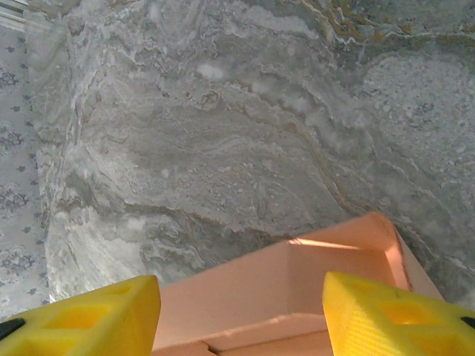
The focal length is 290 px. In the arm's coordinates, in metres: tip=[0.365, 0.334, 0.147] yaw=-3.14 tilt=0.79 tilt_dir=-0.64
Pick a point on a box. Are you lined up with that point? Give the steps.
Box: at (289, 282)
Where the gripper would land if lowered straight down: (311, 254)
Offset right in the picture ≈ -0.005 m
Offset up in the picture ≈ -0.010 m
Picture right, in the arm's axes = (cos(yaw), sin(yaw)) = (cos(-3.14), sin(-3.14)) = (-1.000, -0.002)
Picture up, in the arm's axes = (-sin(yaw), cos(yaw)) = (0.002, -1.000)
Move = offset right × picture right + offset up × picture up = -0.005 × (-1.000, -0.002) + (-0.010) × (0.002, -1.000) = (0.005, 0.010) m
Target = tip + move = (0.365, 0.334) + (0.005, 0.010) = (0.370, 0.344) m
Length of the move = √(0.005² + 0.010²) = 0.011 m
Lined up (within 0.02 m)? 0.011 < 0.02, so yes
